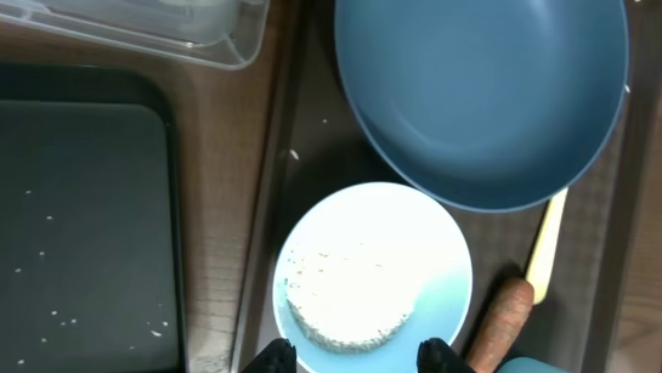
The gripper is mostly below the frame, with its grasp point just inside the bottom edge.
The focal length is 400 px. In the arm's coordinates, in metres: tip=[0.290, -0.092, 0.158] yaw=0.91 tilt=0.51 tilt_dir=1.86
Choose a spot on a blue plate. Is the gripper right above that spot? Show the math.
Blue plate: at (485, 79)
Where the gripper would land: (279, 269)
Error right in the picture ≈ 0.151 m
Error up in the picture ≈ 0.127 m
Picture right, in the arm's axes = (cos(yaw), sin(yaw)) = (cos(0.91), sin(0.91)) = (0.614, 0.790)
Picture up, in the arm's axes = (-sin(yaw), cos(yaw)) = (-0.790, 0.614)
Move = error right * picture right + error up * picture up = 0.151 * (0.614, 0.790) + 0.127 * (-0.790, 0.614) = (-0.008, 0.197) m
Goal = tip + move = (0.290, -0.092) + (-0.008, 0.197) = (0.282, 0.105) m
Length of the move = sqrt((-0.008)^2 + 0.197^2) = 0.197 m
Lined up (within 0.02 m)? 0.197 >= 0.02, so no
